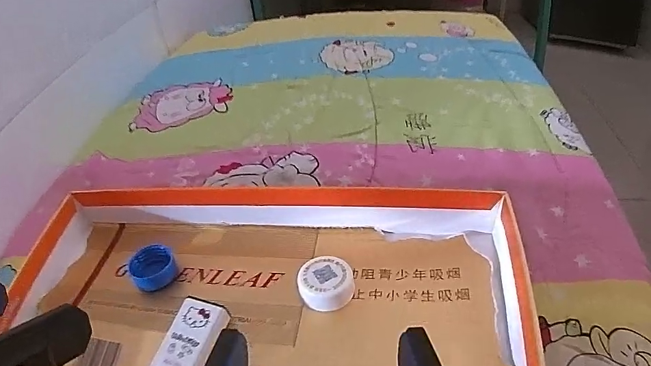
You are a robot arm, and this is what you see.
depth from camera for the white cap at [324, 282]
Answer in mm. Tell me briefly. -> The white cap at [324, 282] sits 217mm from the camera.
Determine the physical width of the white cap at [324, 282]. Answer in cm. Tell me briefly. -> The white cap at [324, 282] is approximately 2.9cm in width.
